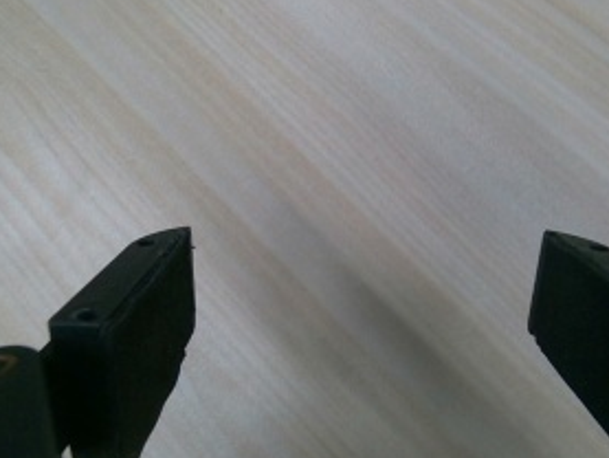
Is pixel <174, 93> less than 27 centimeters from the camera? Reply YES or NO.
YES
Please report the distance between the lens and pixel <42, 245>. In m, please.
0.152 meters
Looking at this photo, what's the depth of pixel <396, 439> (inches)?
5.4 inches
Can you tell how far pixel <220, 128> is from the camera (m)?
0.151 meters
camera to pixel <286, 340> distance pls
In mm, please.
143 millimeters
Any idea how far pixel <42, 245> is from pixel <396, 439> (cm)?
12.3 centimeters
